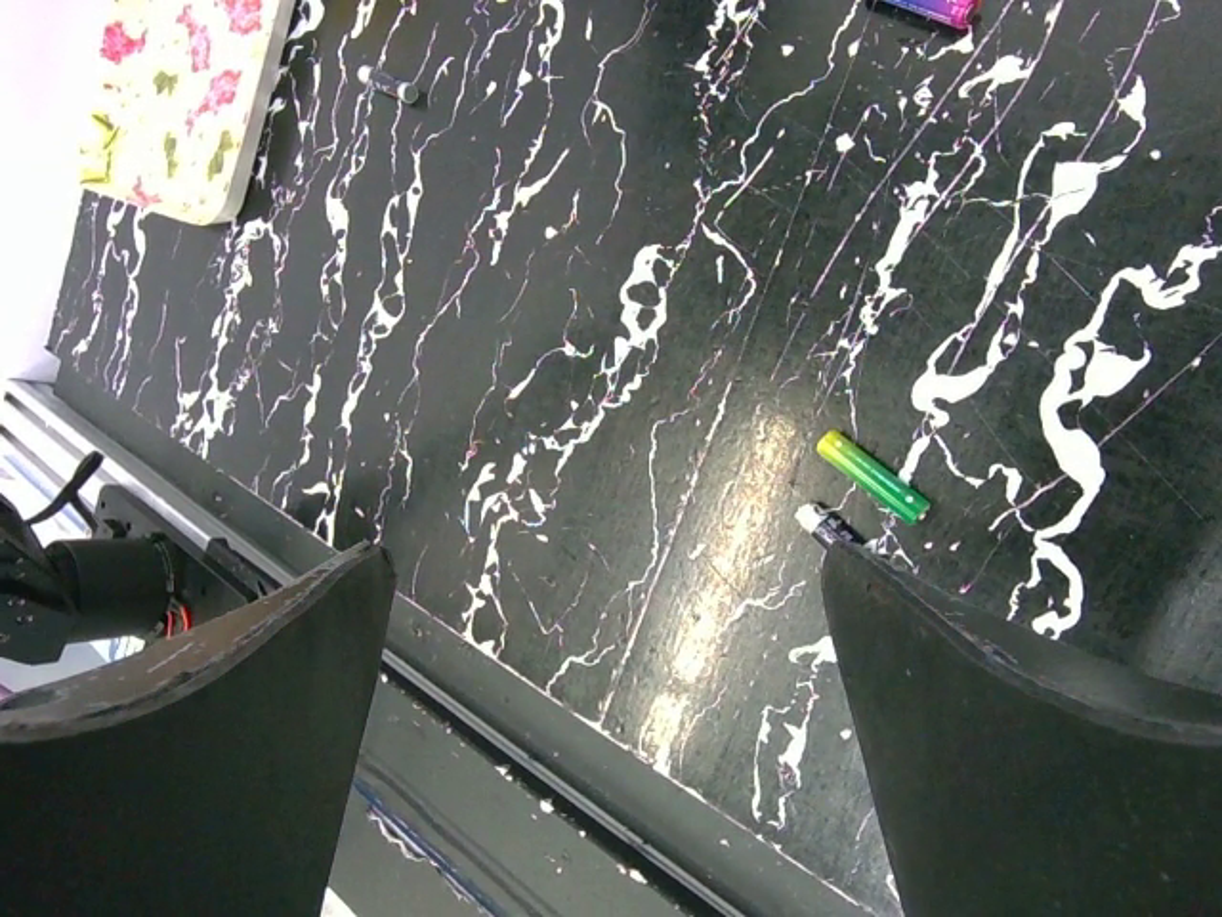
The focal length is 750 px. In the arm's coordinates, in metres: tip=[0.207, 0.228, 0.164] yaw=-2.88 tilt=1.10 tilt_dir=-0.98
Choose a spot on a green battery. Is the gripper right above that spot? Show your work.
Green battery: pixel (846, 457)
Going straight down, the gripper lands at: (835, 561)
Gap right in the picture ≈ 0.010 m
Gap up in the picture ≈ 0.036 m
Picture right, in the arm's axes = (cos(yaw), sin(yaw)) = (cos(-2.88), sin(-2.88)) = (-0.966, -0.259)
Picture up, in the arm's axes = (-sin(yaw), cos(yaw)) = (0.259, -0.966)
Move = gap right × picture right + gap up × picture up = 0.010 × (-0.966, -0.259) + 0.036 × (0.259, -0.966) = (0.000, -0.037) m
Target = tip + move = (0.207, 0.228) + (0.000, -0.037) = (0.207, 0.191) m
Distance to move = √(0.000² + (-0.037)²) = 0.037 m
Lined up (within 0.02 m)? 0.037 ≥ 0.02, so no
